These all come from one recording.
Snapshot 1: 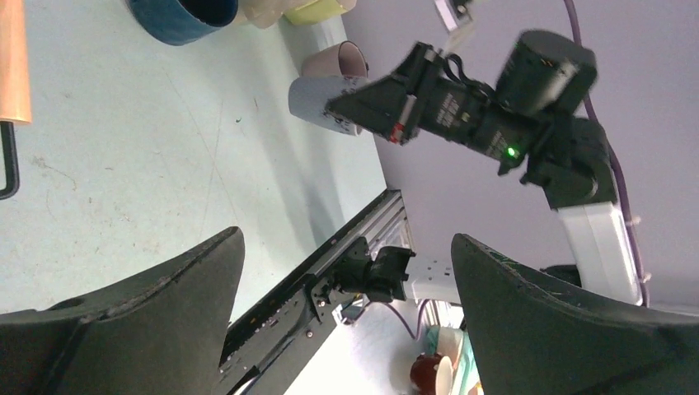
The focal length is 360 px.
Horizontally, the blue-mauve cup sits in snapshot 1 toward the left.
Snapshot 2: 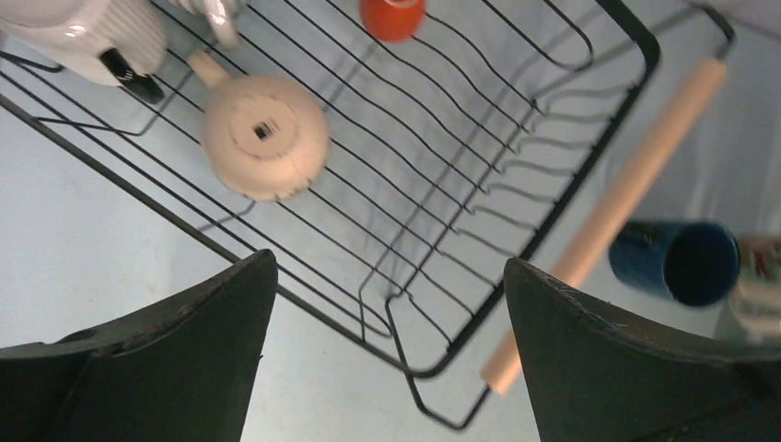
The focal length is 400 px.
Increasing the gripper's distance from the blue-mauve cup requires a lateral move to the left.
